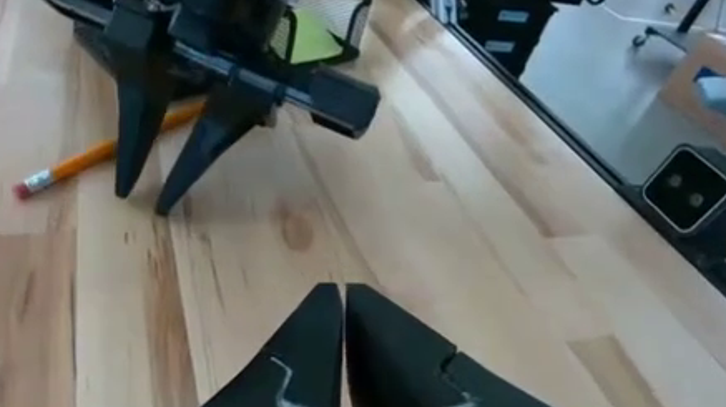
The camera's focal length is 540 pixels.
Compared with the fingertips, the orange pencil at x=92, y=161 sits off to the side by 127 millimetres to the left.
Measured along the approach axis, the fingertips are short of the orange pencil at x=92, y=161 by 191 millimetres.
